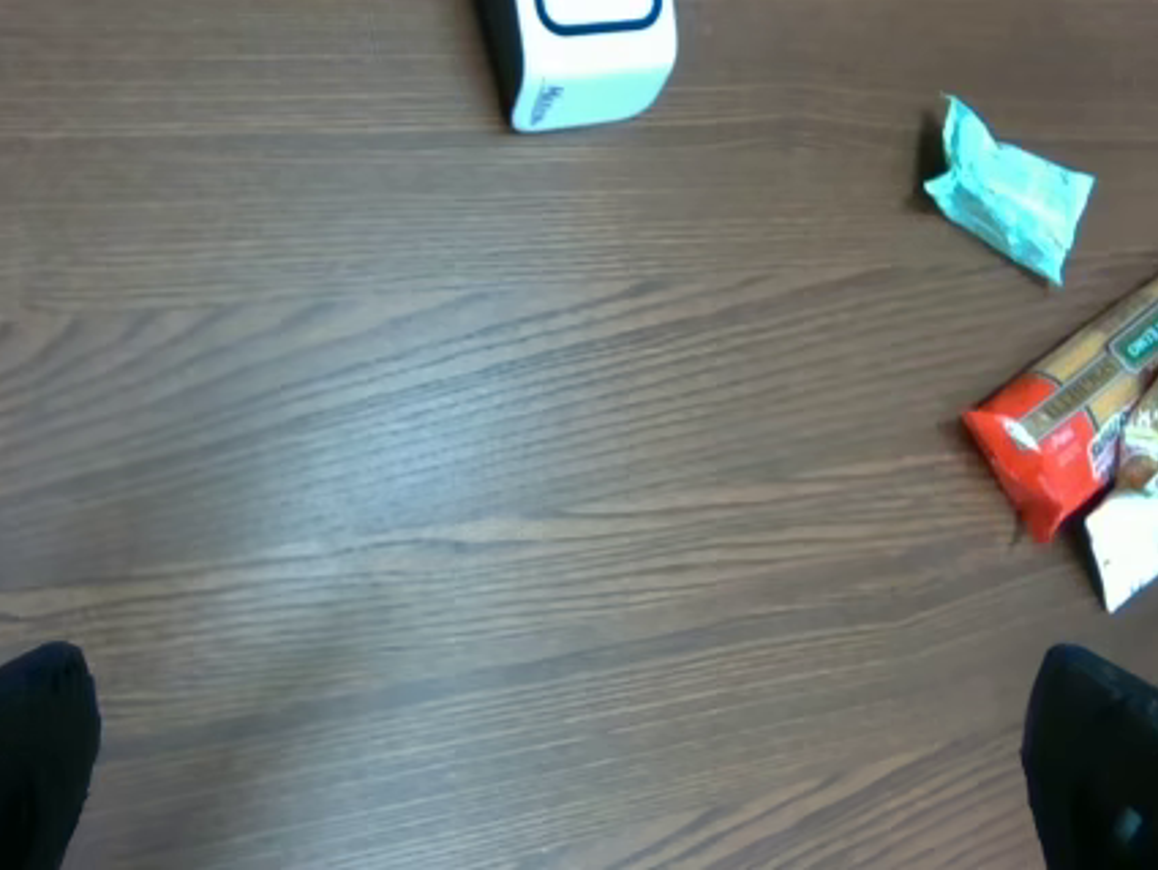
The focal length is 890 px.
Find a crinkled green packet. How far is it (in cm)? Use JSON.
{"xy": [1006, 192], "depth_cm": 56.8}
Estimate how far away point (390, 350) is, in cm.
45.4
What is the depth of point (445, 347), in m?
0.463
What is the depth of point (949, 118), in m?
0.564
